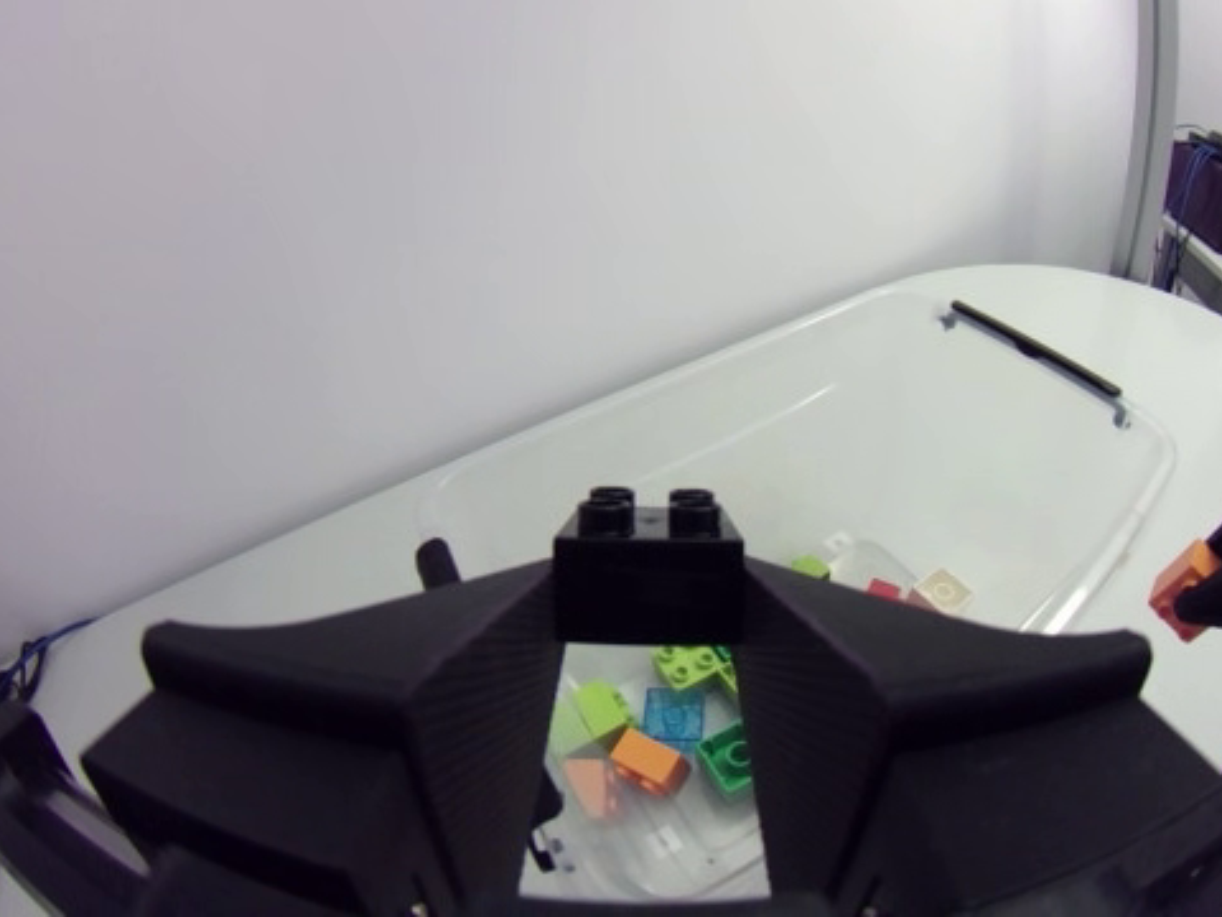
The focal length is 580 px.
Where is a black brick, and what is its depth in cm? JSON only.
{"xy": [650, 551], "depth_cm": 9.6}
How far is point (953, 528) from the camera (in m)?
0.318
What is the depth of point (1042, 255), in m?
0.904
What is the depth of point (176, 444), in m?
0.374
